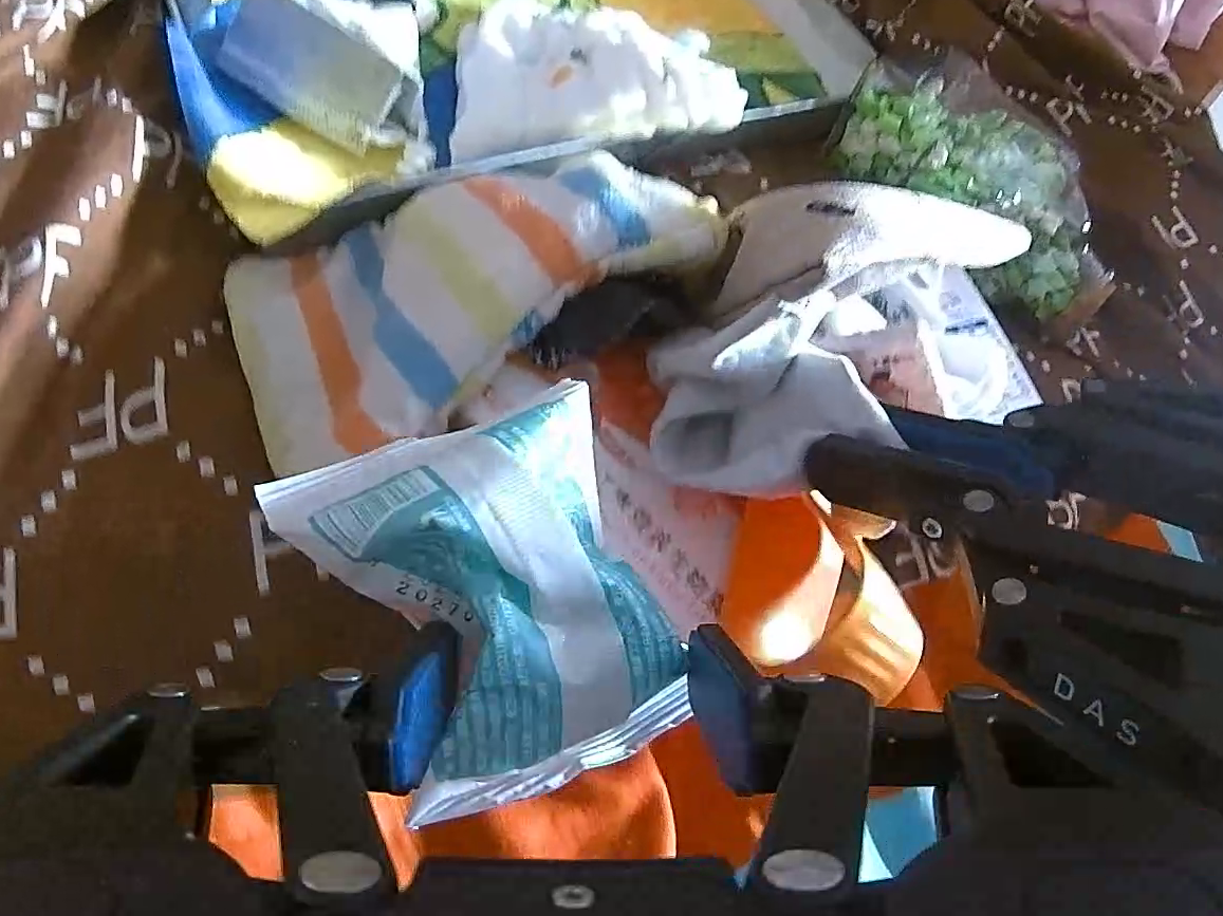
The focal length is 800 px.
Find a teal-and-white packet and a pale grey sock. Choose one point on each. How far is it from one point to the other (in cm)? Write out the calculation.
Teal-and-white packet: at (497, 562), depth ≈ 14.2 cm
Pale grey sock: at (751, 419), depth ≈ 20.9 cm
Gap across the image ≈ 6.8 cm
Depth gap = 20.9 - 14.2 = 6.7 cm
Distance = sqrt(gap across the image^2 + depth gap^2) = sqrt(6.8^2 + 6.7^2) = 9.5 cm
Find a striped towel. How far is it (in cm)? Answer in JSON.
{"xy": [439, 293], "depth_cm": 20.8}
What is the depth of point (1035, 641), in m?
0.123
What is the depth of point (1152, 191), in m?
0.374
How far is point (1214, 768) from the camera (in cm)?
8.8
